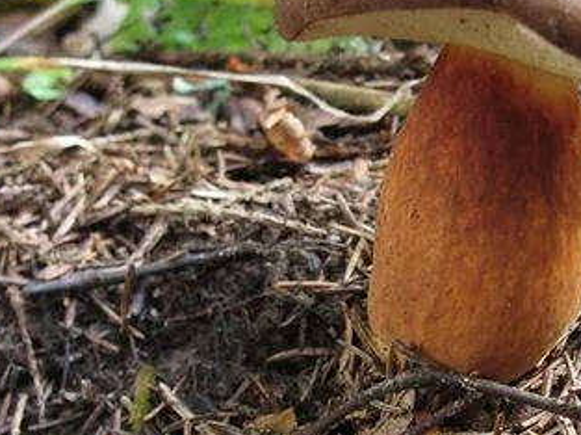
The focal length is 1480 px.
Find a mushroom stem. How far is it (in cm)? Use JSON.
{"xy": [489, 218], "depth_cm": 33.5}
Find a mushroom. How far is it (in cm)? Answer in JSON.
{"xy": [502, 103], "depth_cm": 33.1}
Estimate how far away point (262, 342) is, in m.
0.406
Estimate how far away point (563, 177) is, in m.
0.336
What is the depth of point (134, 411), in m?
0.399
